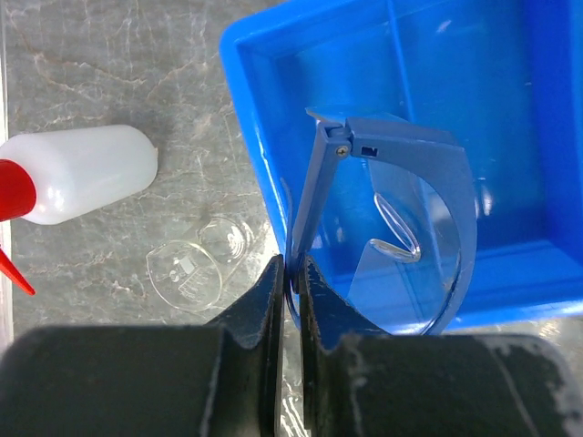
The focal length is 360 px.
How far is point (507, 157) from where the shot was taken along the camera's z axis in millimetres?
250

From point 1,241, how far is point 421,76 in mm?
436

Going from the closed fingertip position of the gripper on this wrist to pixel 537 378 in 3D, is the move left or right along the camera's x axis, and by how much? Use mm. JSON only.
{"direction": "right", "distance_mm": 24}

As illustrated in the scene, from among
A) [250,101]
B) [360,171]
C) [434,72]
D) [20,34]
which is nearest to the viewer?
[250,101]

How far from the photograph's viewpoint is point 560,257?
233mm

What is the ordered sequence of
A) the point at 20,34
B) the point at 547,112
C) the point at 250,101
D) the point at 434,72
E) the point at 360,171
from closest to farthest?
1. the point at 250,101
2. the point at 547,112
3. the point at 434,72
4. the point at 360,171
5. the point at 20,34

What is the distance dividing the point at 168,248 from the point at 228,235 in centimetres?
6.4

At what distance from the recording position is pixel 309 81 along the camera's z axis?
25.7 cm

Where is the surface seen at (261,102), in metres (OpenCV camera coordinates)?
(-0.020, -0.068, 0.207)

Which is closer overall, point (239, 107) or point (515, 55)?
point (239, 107)

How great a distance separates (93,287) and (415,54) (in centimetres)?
36.8

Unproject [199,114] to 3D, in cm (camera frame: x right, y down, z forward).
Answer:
(-7.9, -8.6, 28.9)

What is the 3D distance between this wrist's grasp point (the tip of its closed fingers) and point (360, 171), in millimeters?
144

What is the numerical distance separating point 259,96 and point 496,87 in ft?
0.525

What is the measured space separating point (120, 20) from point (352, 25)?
0.609 feet

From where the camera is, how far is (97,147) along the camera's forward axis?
0.246 meters

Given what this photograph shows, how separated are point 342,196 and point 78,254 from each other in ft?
0.898

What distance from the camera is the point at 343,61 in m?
0.250

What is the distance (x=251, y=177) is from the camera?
11.70 inches

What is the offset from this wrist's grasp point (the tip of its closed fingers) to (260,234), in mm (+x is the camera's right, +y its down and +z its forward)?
(-30, -6, 163)

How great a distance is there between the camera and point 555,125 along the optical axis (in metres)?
0.211

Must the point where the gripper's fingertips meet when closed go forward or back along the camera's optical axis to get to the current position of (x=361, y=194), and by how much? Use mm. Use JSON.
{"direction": "forward", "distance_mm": 128}

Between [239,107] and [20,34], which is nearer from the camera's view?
[239,107]

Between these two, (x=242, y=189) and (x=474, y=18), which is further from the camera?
(x=242, y=189)

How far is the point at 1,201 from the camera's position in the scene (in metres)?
0.190

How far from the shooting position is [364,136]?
105mm

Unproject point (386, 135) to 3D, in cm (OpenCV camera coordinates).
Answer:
(2.7, -2.6, 10.8)
